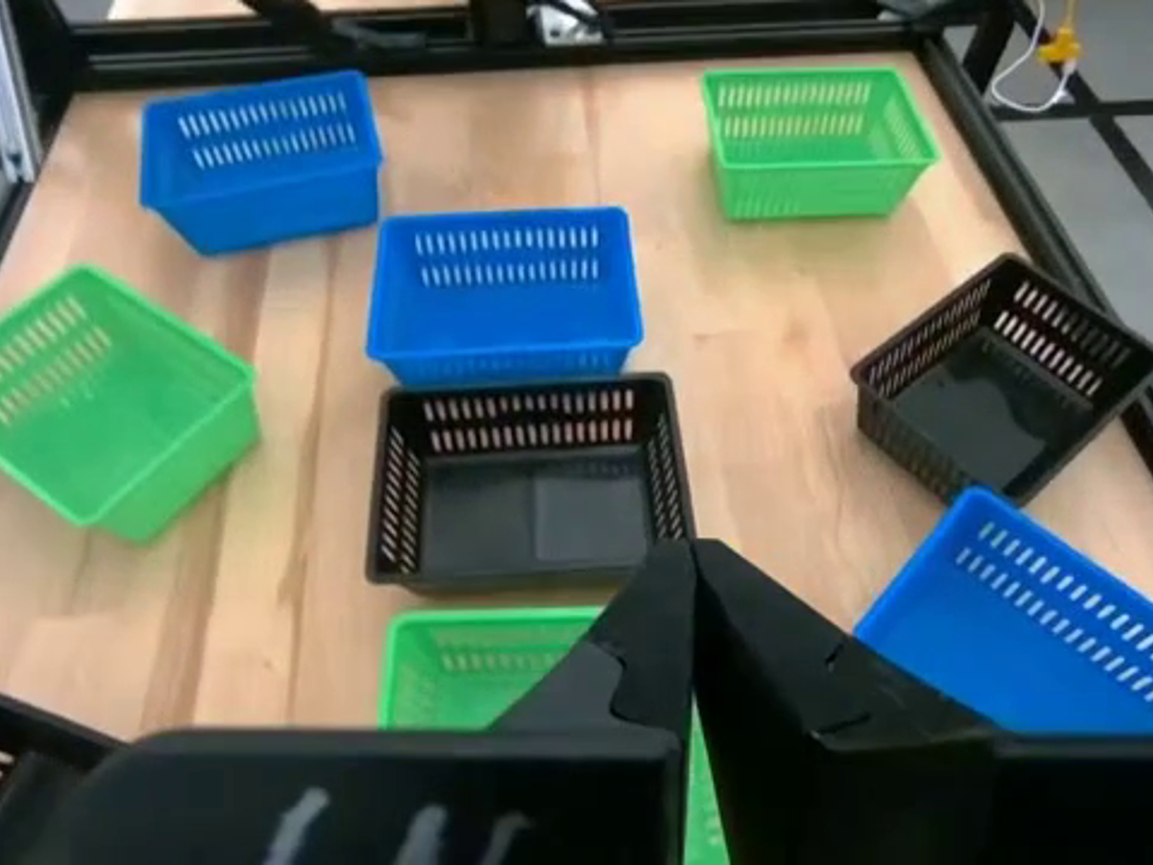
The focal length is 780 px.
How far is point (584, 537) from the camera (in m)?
0.415
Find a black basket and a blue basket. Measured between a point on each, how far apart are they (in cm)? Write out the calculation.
Black basket: pixel (1005, 376), depth ~ 47.6 cm
Blue basket: pixel (263, 154), depth ~ 57.6 cm
Gap in the image plane ~ 53.0 cm
Depth gap = 57.6 - 47.6 = 10.0 cm
Total distance = sqrt(gap in the image plane**2 + depth gap**2) = sqrt(53.0**2 + 10.0**2) = 53.9 cm
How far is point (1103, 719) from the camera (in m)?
0.366
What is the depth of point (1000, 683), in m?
0.376
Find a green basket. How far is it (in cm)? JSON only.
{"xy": [97, 397], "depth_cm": 46.5}
